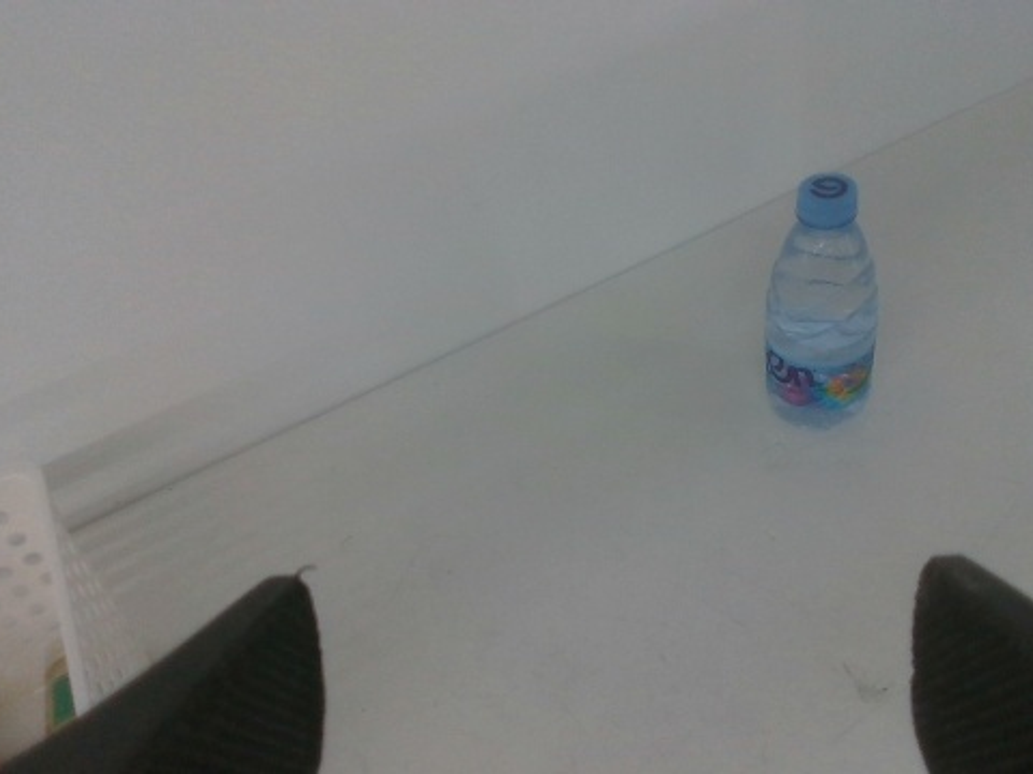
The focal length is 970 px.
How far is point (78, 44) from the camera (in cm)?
47.2
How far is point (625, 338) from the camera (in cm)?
69.4
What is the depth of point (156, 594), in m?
0.597
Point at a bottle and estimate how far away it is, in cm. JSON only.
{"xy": [823, 293], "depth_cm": 53.2}
